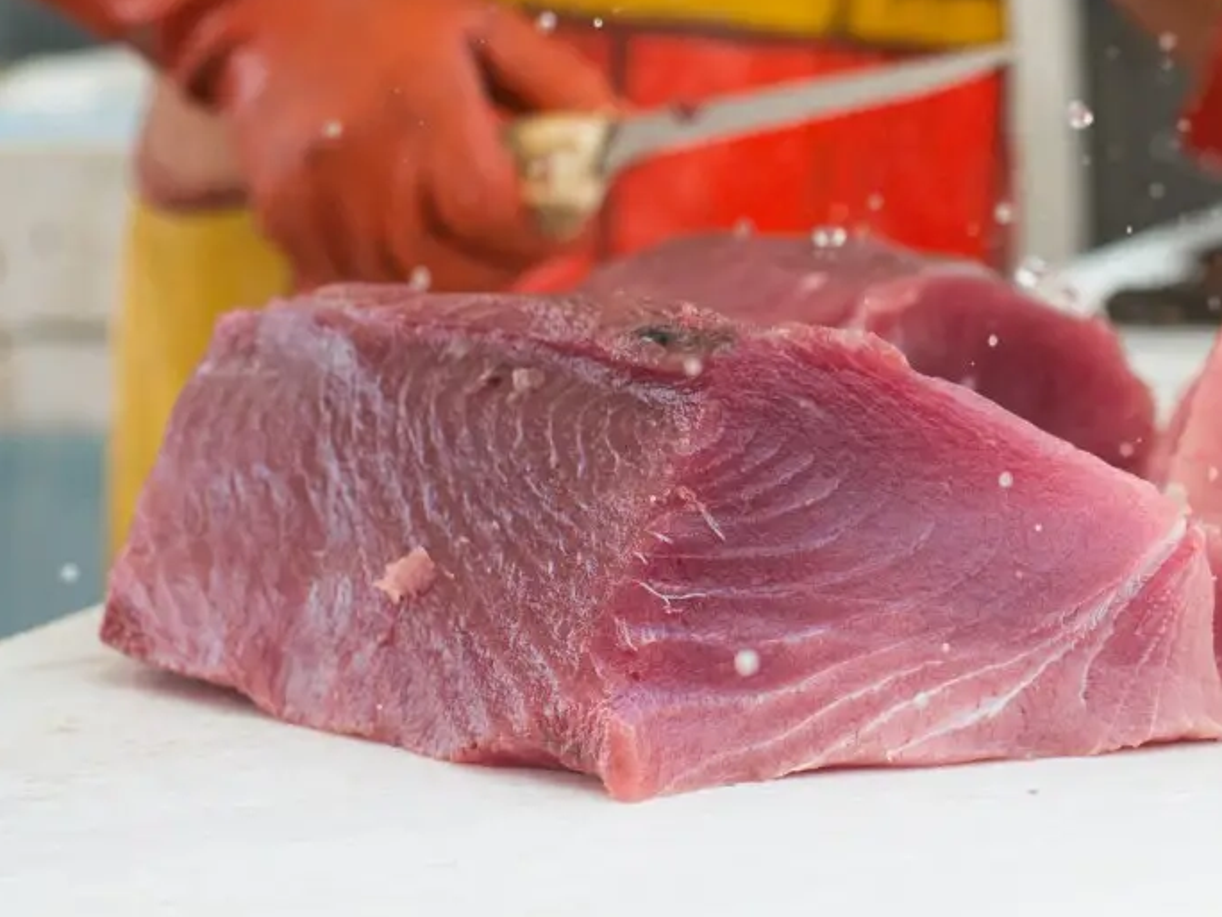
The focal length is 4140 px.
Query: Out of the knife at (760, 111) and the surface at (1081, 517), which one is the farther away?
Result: the knife at (760, 111)
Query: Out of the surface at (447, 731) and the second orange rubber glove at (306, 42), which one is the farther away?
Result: the second orange rubber glove at (306, 42)
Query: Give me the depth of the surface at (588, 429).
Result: 130.4 centimeters
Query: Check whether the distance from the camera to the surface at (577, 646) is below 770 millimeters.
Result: no
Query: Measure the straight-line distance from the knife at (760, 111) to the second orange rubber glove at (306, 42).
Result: 18.1 centimeters
